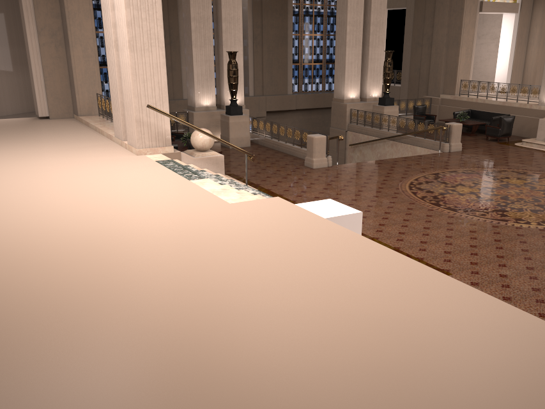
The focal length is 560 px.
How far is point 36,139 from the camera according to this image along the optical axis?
42.8 feet

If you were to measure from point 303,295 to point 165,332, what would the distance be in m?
1.28

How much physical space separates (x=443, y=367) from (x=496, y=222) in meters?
7.11

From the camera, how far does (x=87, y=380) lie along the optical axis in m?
3.68

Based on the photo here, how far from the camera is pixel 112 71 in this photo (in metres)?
12.0

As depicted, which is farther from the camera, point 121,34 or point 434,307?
point 121,34

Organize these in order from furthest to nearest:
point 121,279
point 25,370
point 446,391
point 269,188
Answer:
point 269,188, point 121,279, point 25,370, point 446,391

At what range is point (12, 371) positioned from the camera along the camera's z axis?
3.80 meters

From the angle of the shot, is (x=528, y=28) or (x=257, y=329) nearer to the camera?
(x=257, y=329)

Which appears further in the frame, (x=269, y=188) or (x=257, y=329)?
(x=269, y=188)

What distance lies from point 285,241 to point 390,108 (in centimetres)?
1484

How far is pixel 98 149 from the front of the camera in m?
11.9

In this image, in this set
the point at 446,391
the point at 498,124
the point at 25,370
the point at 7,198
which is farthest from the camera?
the point at 498,124

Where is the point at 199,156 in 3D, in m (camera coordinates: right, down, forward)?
(-1.51, -0.99, 11.89)

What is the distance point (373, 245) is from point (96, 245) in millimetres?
3046

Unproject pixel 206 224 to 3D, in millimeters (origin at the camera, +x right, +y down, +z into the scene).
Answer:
(-812, 251, 6928)

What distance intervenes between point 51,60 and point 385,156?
10.6 metres

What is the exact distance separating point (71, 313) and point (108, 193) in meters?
3.99

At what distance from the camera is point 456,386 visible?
11.7 feet

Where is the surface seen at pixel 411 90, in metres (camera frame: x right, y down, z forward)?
(6.07, -4.94, 24.81)

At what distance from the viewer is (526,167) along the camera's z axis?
1472cm

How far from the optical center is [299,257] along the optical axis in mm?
5838

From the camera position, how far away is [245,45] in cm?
2625
